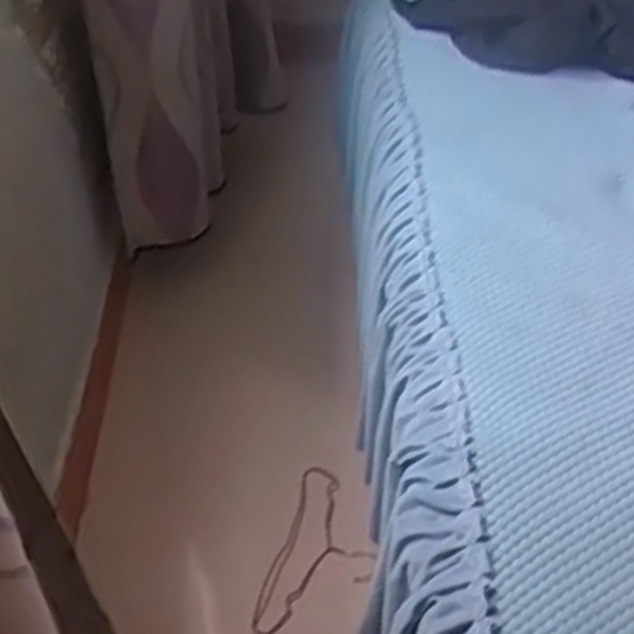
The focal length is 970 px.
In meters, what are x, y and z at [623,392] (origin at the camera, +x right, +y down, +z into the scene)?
(0.268, 0.066, 0.832)

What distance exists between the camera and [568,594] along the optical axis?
701mm

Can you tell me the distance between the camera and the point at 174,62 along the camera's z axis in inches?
56.14

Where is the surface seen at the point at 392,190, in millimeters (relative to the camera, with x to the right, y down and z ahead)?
(86, -144, 1113)

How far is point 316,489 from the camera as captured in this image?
4.437 feet

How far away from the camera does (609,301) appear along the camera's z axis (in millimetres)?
919

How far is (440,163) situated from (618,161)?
8.10 inches

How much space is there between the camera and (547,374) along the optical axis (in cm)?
84.8

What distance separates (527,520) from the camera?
0.740 meters

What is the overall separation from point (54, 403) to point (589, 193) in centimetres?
71.7

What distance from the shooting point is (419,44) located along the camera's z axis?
1248 millimetres

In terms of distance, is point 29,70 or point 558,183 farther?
point 29,70

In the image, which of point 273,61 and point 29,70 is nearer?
point 29,70

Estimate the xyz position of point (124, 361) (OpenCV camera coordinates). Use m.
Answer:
(-0.317, 0.075, 1.641)

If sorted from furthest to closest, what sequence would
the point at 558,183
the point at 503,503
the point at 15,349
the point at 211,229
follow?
the point at 211,229 → the point at 15,349 → the point at 558,183 → the point at 503,503

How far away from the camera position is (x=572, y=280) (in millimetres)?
935

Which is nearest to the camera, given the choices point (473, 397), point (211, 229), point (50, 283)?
point (473, 397)

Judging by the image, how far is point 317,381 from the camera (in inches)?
62.37

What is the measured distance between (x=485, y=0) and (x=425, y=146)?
32.7 cm

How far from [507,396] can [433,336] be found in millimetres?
101

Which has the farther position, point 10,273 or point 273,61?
point 273,61

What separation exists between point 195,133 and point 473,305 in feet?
2.479

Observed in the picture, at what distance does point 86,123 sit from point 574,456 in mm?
954
